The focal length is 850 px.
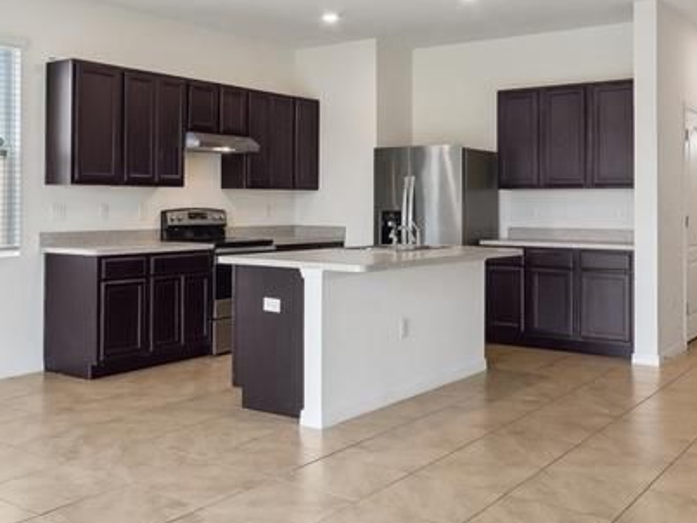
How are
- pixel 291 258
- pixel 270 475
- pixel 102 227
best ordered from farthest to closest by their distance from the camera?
1. pixel 102 227
2. pixel 291 258
3. pixel 270 475

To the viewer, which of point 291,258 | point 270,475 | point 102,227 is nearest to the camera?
point 270,475

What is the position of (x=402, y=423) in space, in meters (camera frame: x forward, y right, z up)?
(4.90, 0.29, -0.90)

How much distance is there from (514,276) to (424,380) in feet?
7.04

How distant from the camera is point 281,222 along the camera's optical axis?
27.7ft

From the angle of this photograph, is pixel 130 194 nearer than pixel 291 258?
No

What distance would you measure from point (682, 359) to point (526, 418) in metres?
2.60

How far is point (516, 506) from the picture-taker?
3606mm

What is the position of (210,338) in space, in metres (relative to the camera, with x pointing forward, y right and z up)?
(6.75, -1.11, -0.60)

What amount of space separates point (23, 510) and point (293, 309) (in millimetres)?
1891

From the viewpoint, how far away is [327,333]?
4783 millimetres

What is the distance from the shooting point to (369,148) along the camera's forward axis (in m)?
8.04

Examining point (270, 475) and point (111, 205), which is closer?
point (270, 475)

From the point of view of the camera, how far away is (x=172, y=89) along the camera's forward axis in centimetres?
669

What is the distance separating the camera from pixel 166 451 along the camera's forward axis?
14.1 feet

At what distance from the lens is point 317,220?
27.7 ft

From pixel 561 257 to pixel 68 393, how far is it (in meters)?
4.08

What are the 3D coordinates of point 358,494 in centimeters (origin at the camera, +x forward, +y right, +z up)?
(372, 3, -98)

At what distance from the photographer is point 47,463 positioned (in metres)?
4.06

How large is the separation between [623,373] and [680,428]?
155 cm

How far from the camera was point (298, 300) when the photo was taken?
16.0 ft

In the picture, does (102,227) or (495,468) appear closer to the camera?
(495,468)

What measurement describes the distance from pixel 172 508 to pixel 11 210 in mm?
3225
